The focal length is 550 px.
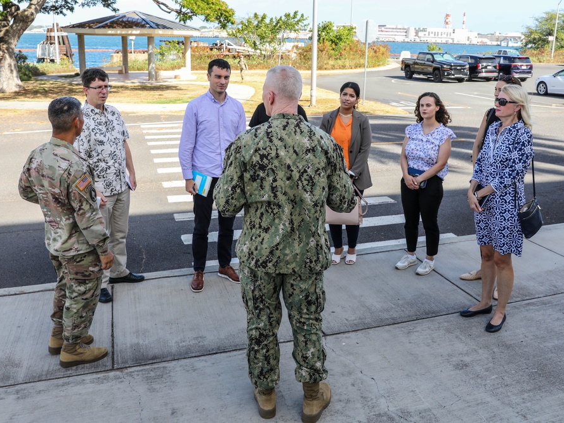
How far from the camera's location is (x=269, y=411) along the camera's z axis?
11.2ft

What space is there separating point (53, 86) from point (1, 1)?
7.00m

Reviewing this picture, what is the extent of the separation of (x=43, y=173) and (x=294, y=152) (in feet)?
5.49

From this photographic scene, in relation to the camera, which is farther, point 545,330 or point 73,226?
point 545,330

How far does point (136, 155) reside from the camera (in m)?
11.8

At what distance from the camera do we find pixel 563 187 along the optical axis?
9682 mm

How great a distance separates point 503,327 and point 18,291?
4360 millimetres

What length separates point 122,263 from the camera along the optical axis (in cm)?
527

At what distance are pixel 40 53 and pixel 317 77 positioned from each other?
102 feet

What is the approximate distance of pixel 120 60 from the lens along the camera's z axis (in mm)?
48403

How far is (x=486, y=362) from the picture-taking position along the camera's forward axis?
4.06 metres

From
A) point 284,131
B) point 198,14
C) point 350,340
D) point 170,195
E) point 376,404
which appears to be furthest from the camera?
point 198,14

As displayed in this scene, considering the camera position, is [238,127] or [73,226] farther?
[238,127]

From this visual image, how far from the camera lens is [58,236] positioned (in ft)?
12.1

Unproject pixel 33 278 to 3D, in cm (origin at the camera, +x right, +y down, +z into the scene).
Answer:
(-260, 70, 578)

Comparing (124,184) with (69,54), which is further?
(69,54)

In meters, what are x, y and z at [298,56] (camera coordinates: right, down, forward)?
(1.33, -12.48, 43.95)

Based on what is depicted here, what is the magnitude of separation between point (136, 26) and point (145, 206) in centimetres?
2258

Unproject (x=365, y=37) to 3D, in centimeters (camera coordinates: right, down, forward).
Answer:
(309, -649, 2031)

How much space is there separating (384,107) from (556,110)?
6535 mm

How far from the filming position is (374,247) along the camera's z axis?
6377 millimetres

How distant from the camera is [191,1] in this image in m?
23.2

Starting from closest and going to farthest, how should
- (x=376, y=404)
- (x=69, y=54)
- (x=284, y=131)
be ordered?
(x=284, y=131) → (x=376, y=404) → (x=69, y=54)
